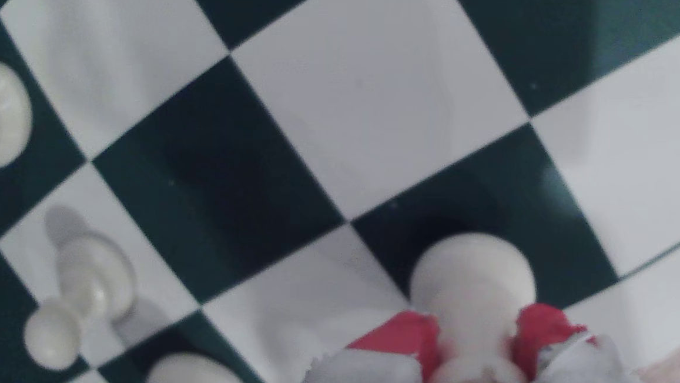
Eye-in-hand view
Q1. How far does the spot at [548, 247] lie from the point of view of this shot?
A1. The distance between the camera and the spot at [548, 247] comes out to 12.7 cm.

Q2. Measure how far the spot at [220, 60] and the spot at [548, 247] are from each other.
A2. The vector from the spot at [220, 60] to the spot at [548, 247] has a length of 6.7 cm.

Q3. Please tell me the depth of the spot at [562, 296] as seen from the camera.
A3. Looking through the camera, the spot at [562, 296] is about 13.1 cm away.

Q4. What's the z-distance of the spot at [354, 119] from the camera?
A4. Relative to the camera, the spot at [354, 119] sits at a depth of 12.3 cm.

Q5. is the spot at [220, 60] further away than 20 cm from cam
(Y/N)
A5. N

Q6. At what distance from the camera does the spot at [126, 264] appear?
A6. The spot at [126, 264] has a depth from the camera of 13.8 cm.

